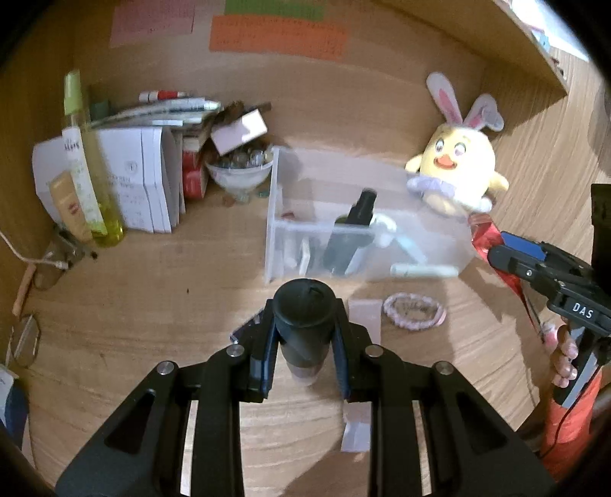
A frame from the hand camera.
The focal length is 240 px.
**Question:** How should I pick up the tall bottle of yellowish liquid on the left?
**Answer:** Grip its body firmly and keep it upright

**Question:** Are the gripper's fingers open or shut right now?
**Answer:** Partly open, around a dark-topped item

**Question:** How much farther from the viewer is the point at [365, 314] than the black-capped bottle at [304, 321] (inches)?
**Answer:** 5 in

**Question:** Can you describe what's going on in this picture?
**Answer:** A black two-fingered gripper reaches over a cluttered wooden desk, with a dark-topped item between its fingers. Behind it are a clear plastic bin, a plush toy with bunny ears, a small bowl of odds and ends, and a stack of papers. At the right, a hand holds another black device.

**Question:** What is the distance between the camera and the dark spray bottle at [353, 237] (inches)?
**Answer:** 8 in

